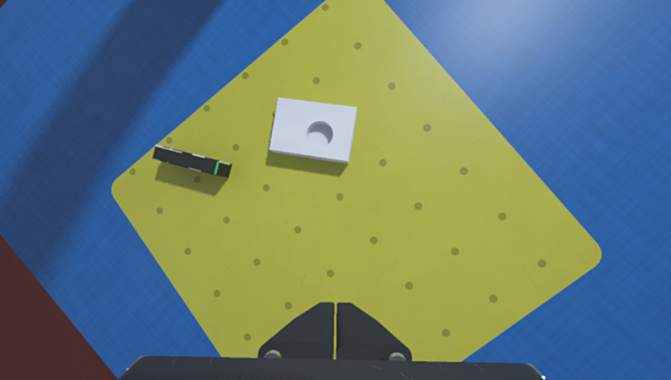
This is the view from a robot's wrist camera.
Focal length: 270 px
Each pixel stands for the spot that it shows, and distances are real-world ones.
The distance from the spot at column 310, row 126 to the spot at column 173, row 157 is 114 mm.
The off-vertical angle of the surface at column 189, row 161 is 90 deg.
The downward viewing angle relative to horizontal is 83 deg.
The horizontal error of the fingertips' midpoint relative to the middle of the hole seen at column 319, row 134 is 105 mm.
